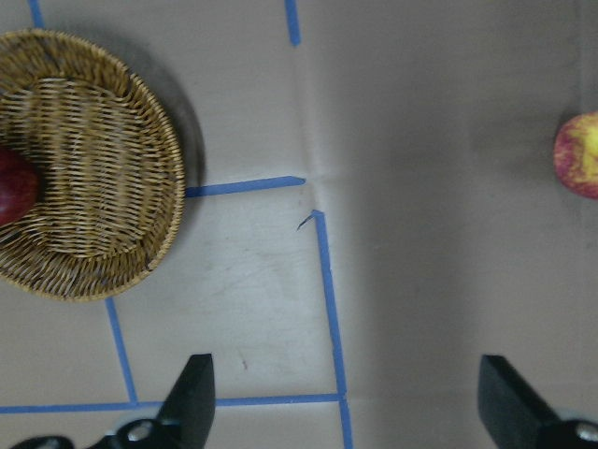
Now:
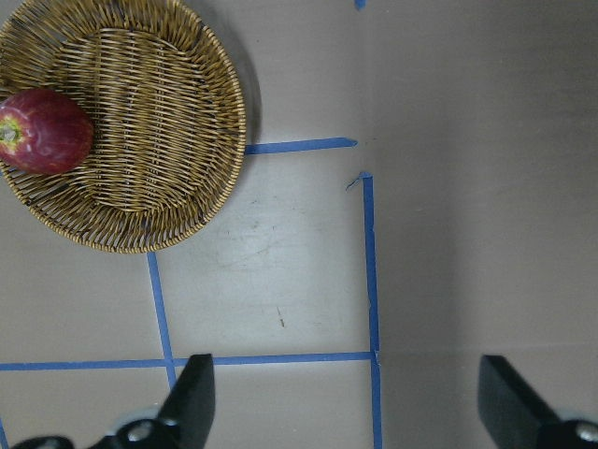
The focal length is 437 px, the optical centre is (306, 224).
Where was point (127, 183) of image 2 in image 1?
[78, 230]
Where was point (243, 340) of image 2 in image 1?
hidden
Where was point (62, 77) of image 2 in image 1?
[6, 127]
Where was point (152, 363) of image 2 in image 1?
[119, 406]
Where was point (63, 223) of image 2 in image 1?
[14, 272]
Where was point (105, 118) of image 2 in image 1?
[50, 166]
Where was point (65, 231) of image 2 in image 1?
[16, 280]
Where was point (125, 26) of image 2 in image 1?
[62, 76]
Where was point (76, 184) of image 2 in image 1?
[28, 232]
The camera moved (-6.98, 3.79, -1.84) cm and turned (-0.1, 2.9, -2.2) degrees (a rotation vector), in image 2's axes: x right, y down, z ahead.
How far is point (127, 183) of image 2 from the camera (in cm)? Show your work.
Same point in image 1: (78, 230)
Lens distortion: small
Without the rotation = (78, 230) rotated by (0.1, -2.9, 2.2) degrees = (49, 220)
Shift in x = 49 - 127 = -78 px
Pixels from centre = 49 - 306 = -257 px
Depth = (focal length · move right - pixels from centre · move ahead) / shift = (437 · (-6.98) - (-257) · (-1.84)) / (-78) = (-3050.26 - 472.88) / (-78) = -3523.14 / (-78) = 45.2 cm
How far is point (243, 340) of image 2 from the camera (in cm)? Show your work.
Same point in image 1: hidden, so can't triangulate
Estimated depth ≈ 49.5 cm
